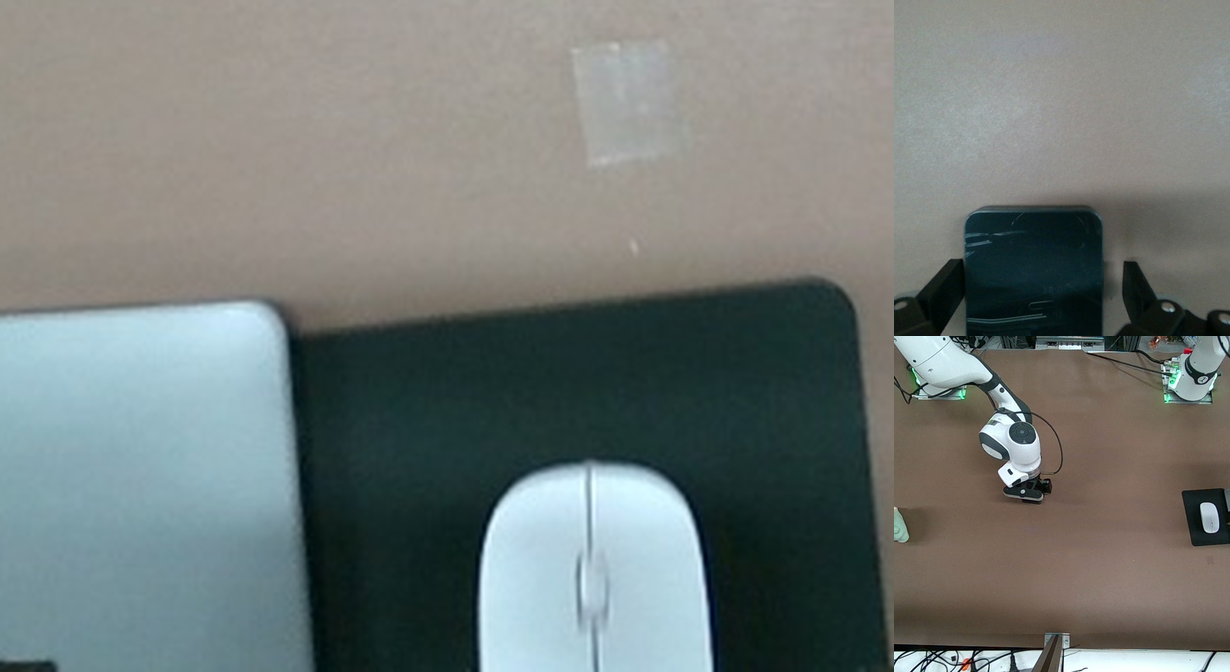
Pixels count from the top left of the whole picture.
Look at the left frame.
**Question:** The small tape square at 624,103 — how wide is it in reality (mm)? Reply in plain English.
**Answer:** Width-wise, the small tape square at 624,103 comes in at 25 mm.

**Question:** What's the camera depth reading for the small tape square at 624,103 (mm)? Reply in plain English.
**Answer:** The photo places the small tape square at 624,103 at a depth of 345 mm.

